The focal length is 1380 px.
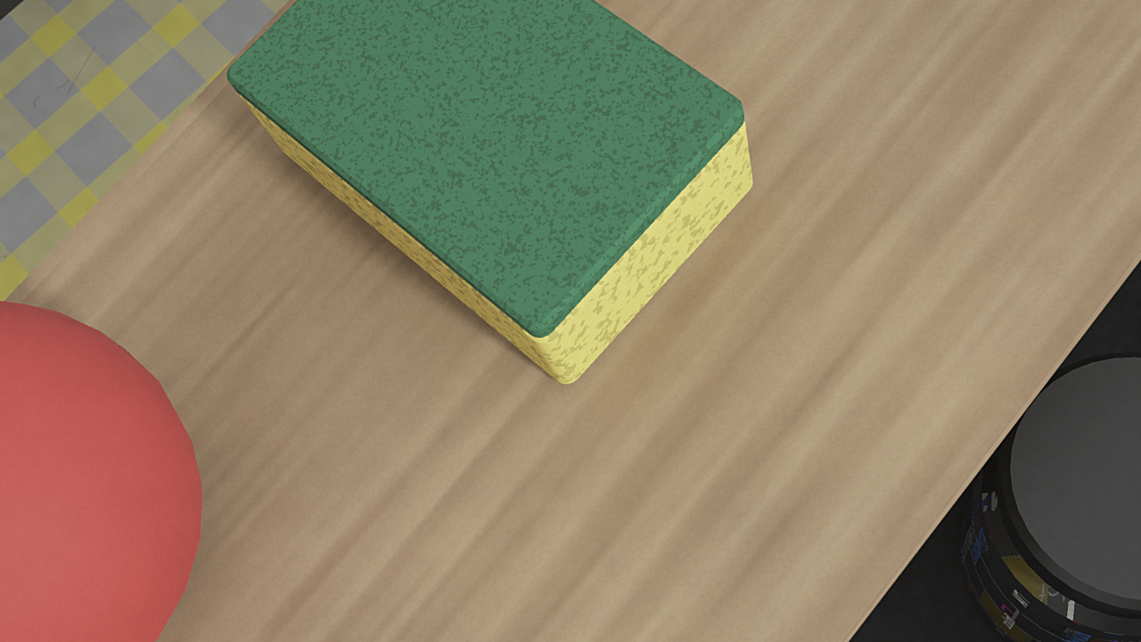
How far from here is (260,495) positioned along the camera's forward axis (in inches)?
11.74

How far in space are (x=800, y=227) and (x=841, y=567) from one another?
2.90 inches

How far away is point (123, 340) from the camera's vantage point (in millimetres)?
318

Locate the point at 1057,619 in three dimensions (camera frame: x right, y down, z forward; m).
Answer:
(0.118, 0.072, 0.335)

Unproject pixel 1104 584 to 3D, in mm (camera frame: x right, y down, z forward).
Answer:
(120, 59, 311)

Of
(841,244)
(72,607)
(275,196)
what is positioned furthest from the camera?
(275,196)

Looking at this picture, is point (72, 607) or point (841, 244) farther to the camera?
point (841, 244)

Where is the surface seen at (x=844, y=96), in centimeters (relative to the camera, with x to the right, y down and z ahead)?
(6.1, -5.0, 30.8)

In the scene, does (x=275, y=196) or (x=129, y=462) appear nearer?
(x=129, y=462)

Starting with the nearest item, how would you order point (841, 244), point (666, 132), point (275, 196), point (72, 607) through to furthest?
point (72, 607) → point (666, 132) → point (841, 244) → point (275, 196)

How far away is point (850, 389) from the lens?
0.283m

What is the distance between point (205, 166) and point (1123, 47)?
0.211 meters

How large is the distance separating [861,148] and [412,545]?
0.423 ft

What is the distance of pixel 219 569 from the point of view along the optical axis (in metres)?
0.294

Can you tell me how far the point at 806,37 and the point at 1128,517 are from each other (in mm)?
132

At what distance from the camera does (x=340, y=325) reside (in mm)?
310

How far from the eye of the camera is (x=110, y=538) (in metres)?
0.241

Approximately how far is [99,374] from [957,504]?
26.8 cm

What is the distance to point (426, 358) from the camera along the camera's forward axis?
303mm

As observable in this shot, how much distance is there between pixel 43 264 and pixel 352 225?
0.077 m

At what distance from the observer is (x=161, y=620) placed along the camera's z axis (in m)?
0.262

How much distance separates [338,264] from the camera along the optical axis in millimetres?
315
